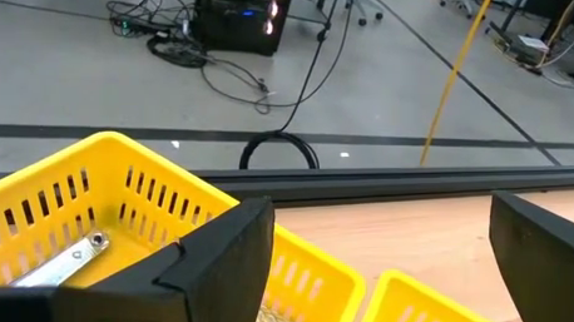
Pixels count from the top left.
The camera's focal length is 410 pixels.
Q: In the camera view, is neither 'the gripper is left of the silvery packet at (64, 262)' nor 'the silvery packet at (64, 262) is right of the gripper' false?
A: no
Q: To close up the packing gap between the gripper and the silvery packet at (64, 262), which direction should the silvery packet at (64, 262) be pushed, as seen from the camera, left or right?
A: right
